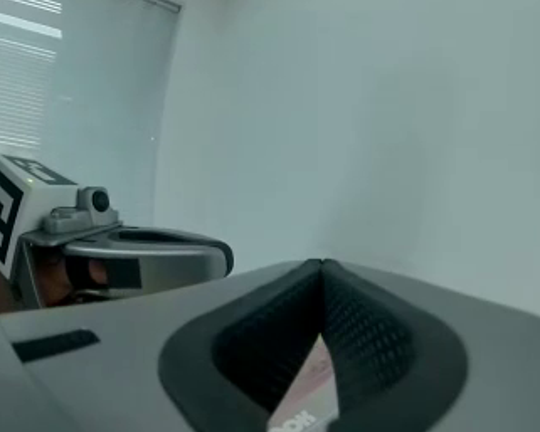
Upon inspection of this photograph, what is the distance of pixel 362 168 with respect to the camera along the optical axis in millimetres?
627

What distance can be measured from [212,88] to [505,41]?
4.580ft

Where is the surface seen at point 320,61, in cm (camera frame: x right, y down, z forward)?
(15.9, -51.4, 73.1)

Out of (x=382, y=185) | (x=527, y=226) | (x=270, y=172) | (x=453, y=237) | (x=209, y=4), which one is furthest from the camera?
(x=209, y=4)

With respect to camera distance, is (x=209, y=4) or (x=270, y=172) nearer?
(x=270, y=172)

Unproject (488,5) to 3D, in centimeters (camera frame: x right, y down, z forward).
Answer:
(50.7, -46.3, 31.6)

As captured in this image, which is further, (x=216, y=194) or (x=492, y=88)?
(x=216, y=194)

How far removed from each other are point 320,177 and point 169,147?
936 millimetres

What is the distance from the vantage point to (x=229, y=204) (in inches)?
44.01

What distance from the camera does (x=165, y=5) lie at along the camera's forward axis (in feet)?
3.981

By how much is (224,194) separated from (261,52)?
2.198 ft

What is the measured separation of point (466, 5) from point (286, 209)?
790 millimetres

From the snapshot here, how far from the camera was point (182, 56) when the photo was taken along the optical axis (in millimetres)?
1305

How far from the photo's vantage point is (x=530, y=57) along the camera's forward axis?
28.4 centimetres

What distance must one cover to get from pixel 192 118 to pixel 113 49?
0.588m

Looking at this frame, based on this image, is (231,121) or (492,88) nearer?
(492,88)

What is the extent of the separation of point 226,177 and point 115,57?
90.7 cm

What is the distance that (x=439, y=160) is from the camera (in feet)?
1.572

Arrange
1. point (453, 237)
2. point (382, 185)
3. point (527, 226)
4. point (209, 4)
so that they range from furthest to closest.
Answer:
point (209, 4)
point (382, 185)
point (453, 237)
point (527, 226)

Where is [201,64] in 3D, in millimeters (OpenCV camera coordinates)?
(-460, -895, 1377)

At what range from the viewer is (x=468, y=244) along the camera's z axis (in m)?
0.452

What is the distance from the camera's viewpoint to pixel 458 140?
443 millimetres

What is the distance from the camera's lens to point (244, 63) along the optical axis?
3.619 ft
